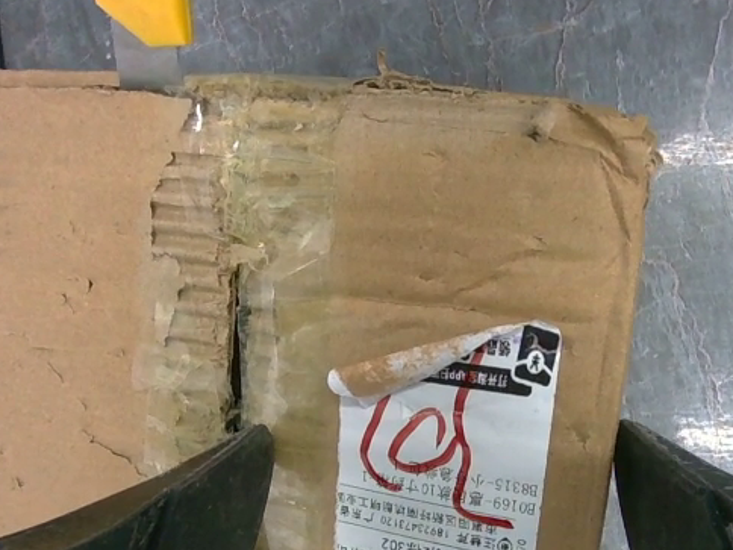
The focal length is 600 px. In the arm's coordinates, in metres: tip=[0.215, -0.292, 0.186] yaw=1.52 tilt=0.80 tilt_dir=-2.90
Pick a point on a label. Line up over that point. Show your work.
Label: pixel (444, 458)
Going straight down, the gripper lands at: (441, 436)
Error right in the image ~ 0.006 m
Error up in the image ~ -0.001 m
Image right, in the arm's axes = (cos(yaw), sin(yaw)) = (cos(1.52), sin(1.52)) = (0.051, 0.999)
Image up, in the arm's axes = (-sin(yaw), cos(yaw)) = (-0.999, 0.051)
Move = error right * image right + error up * image up = 0.006 * (0.051, 0.999) + (-0.001) * (-0.999, 0.051) = (0.001, 0.006) m
Goal = tip + move = (0.215, -0.292) + (0.001, 0.006) = (0.216, -0.286) m
Length of the move = sqrt(0.001**2 + 0.006**2) = 0.006 m
Already lined up (within 0.02 m)? 0.006 < 0.02, so yes
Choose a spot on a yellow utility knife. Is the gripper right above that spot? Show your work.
Yellow utility knife: pixel (152, 25)
Going straight down, the gripper lands at: (441, 436)
Error right in the image ~ -0.059 m
Error up in the image ~ 0.096 m
Image right, in the arm's axes = (cos(yaw), sin(yaw)) = (cos(1.52), sin(1.52)) = (0.051, 0.999)
Image up, in the arm's axes = (-sin(yaw), cos(yaw)) = (-0.999, 0.051)
Move = error right * image right + error up * image up = -0.059 * (0.051, 0.999) + 0.096 * (-0.999, 0.051) = (-0.099, -0.054) m
Goal = tip + move = (0.215, -0.292) + (-0.099, -0.054) = (0.116, -0.346) m
Length of the move = sqrt((-0.099)**2 + (-0.054)**2) = 0.113 m
Lined up (within 0.02 m)? 0.113 >= 0.02, so no
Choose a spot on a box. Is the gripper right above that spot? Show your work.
Box: pixel (414, 249)
Going straight down, the gripper lands at: (441, 436)
Error right in the image ~ 0.000 m
Error up in the image ~ 0.045 m
Image right, in the arm's axes = (cos(yaw), sin(yaw)) = (cos(1.52), sin(1.52)) = (0.051, 0.999)
Image up, in the arm's axes = (-sin(yaw), cos(yaw)) = (-0.999, 0.051)
Move = error right * image right + error up * image up = 0.000 * (0.051, 0.999) + 0.045 * (-0.999, 0.051) = (-0.045, 0.002) m
Goal = tip + move = (0.215, -0.292) + (-0.045, 0.002) = (0.170, -0.290) m
Length of the move = sqrt((-0.045)**2 + 0.002**2) = 0.045 m
Lined up (within 0.02 m)? 0.045 >= 0.02, so no
